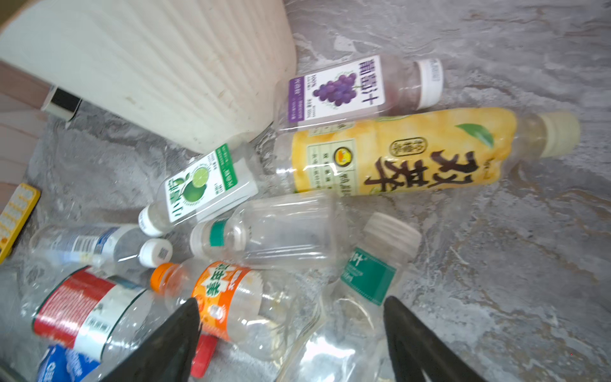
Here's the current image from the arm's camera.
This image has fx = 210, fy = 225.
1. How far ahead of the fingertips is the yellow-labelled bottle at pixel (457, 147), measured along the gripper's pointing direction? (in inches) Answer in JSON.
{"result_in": 3.1}
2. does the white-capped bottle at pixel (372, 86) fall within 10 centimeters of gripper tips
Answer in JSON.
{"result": false}
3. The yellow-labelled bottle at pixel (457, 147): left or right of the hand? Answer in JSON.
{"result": "right"}
